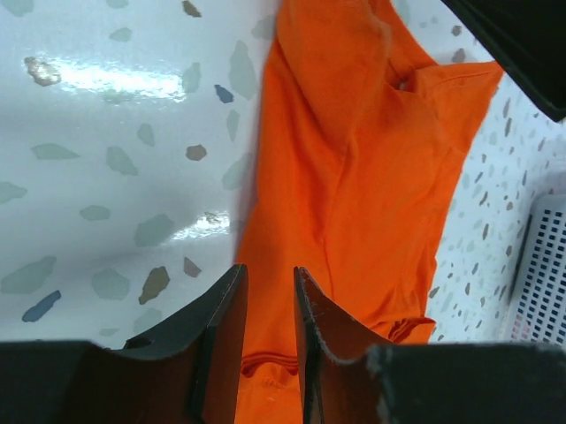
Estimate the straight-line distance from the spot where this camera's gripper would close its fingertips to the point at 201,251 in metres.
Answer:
0.051

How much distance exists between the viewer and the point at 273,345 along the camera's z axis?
0.215 m

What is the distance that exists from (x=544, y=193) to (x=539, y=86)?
0.482m

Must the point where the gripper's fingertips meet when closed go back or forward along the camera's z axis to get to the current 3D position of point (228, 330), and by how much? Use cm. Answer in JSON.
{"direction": "back", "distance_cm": 5.0}

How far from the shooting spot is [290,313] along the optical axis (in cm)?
21.1

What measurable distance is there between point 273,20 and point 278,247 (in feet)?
0.390

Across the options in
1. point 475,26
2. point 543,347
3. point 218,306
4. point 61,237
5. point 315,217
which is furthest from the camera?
point 315,217

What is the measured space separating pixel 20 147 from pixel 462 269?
40.3cm

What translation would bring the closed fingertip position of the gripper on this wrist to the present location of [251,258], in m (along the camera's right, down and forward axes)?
(-0.013, 0.000, 0.044)

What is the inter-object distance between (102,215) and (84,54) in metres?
0.064

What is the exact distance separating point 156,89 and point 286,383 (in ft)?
0.615

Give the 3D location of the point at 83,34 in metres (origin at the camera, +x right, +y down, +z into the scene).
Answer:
(-0.078, -0.069, 0.129)

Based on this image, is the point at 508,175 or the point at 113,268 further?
the point at 508,175

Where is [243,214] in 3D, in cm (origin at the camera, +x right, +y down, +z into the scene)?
(-2.5, 0.0, 19.2)

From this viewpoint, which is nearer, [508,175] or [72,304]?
[72,304]

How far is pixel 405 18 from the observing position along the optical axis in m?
0.233

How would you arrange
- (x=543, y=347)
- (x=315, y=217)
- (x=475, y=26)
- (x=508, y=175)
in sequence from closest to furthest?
(x=543, y=347)
(x=475, y=26)
(x=315, y=217)
(x=508, y=175)

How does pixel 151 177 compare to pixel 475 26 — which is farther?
pixel 151 177

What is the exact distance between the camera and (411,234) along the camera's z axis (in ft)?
0.915

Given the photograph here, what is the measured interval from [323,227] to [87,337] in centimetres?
13.4

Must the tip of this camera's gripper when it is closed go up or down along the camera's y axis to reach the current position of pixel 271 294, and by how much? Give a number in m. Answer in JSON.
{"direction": "down", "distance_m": 0.021}

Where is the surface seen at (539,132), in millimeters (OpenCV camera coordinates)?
(316, -104, 428)

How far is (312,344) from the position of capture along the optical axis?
0.074 metres

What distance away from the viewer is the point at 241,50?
0.168m

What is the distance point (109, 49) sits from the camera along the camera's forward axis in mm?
135

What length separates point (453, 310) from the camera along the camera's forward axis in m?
0.398

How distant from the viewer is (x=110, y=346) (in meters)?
0.164
